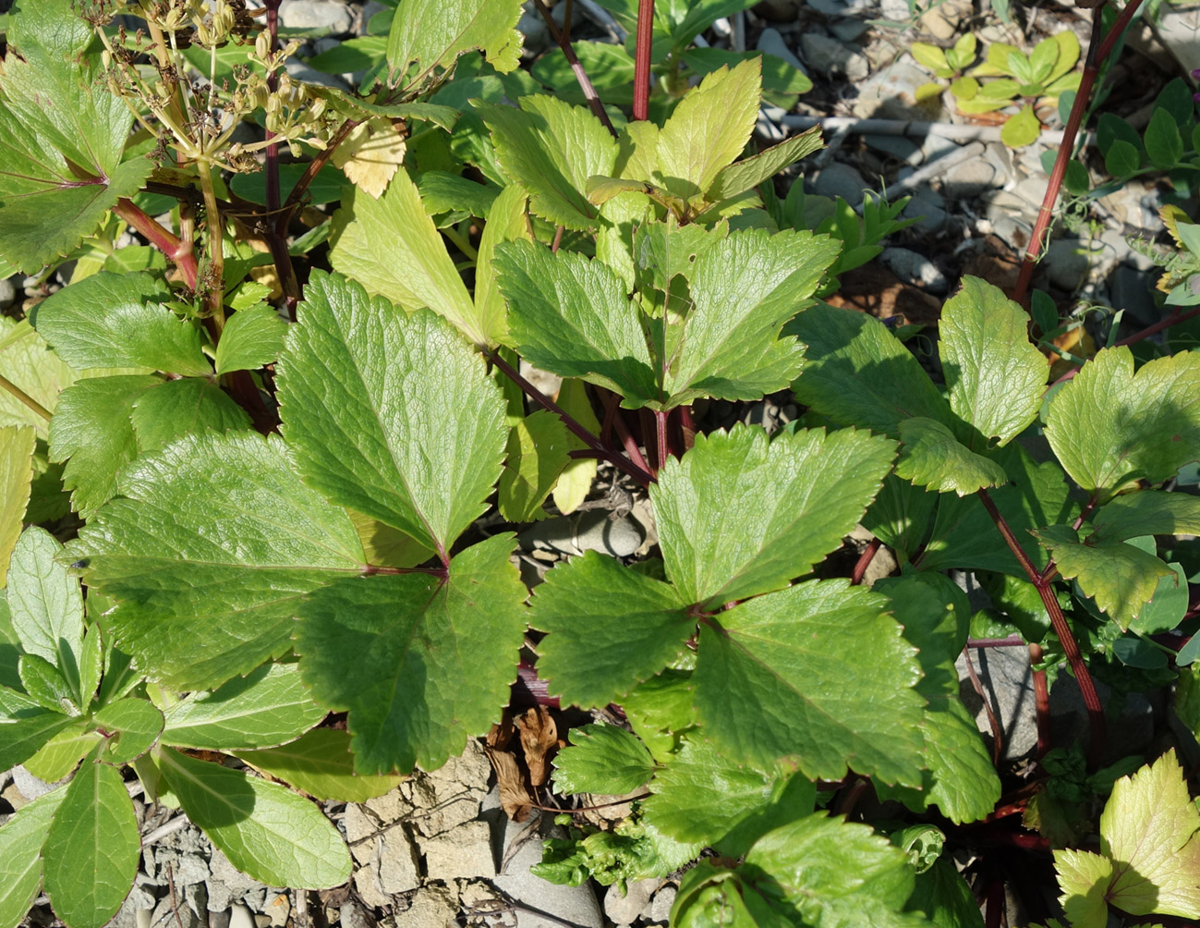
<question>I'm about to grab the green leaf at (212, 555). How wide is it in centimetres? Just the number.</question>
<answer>6.7</answer>
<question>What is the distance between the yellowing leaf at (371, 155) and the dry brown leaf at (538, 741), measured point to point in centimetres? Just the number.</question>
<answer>20.3</answer>
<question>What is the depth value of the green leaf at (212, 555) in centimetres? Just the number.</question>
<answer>34.9</answer>
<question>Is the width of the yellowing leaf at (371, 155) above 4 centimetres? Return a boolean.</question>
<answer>False</answer>
